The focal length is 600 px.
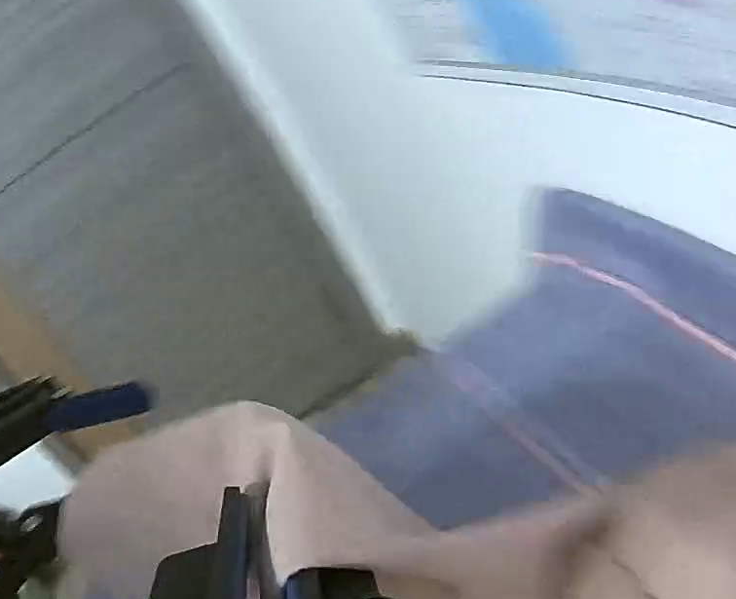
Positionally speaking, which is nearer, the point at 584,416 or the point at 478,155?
the point at 584,416

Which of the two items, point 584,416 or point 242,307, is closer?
point 584,416

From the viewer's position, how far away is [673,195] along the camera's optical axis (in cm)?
36.6

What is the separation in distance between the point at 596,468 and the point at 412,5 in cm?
43.1

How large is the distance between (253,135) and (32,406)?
1.16 metres

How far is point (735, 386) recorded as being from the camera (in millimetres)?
313

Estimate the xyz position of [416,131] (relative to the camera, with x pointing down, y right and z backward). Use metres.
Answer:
(-0.201, 0.062, -0.701)

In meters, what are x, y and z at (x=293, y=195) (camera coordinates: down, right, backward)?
(-0.242, -0.167, -1.365)

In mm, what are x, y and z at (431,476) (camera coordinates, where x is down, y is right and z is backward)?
(99, 38, -329)

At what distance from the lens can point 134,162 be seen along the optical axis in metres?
1.23

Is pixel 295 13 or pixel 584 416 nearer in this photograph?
pixel 584 416

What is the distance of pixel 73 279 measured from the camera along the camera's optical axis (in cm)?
127.7

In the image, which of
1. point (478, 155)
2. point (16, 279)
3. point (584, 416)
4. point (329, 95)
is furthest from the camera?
point (16, 279)

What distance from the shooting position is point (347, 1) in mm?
622

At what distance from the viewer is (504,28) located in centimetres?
42.9

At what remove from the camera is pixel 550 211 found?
0.49 m

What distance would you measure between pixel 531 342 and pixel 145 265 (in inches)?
44.30

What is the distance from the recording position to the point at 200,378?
1.48 m

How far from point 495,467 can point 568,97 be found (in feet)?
0.90

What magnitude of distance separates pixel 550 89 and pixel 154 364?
125.3 cm

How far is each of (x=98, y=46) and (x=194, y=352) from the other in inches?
30.63

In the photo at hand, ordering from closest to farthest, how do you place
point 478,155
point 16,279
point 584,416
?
point 584,416, point 478,155, point 16,279

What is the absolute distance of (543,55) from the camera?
1.341 ft
